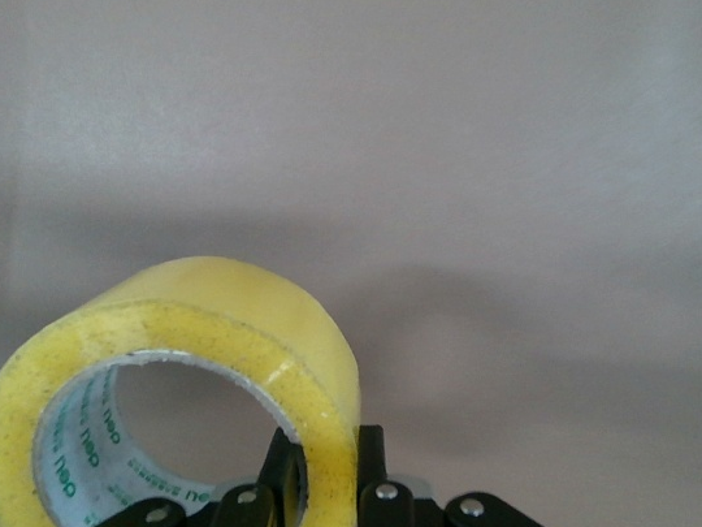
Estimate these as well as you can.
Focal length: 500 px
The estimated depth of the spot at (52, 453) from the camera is 146 millimetres.
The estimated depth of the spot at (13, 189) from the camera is 343 millimetres.
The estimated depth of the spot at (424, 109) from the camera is 303 millimetres.
